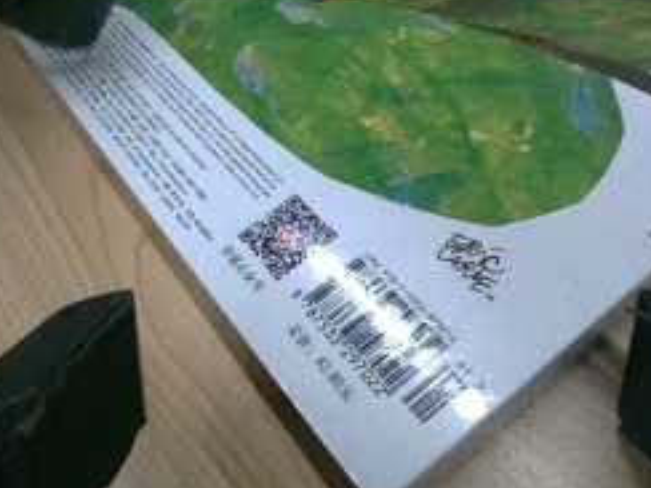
Treating the picture as a map oriented with north at the top, which is further south: the book or the barcode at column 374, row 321?
A: the book
B: the barcode
B
Of right or left, which half of the picture lacks the book?
A: left
B: right
A
Is the right half of the image free of the book?
A: yes
B: no
B
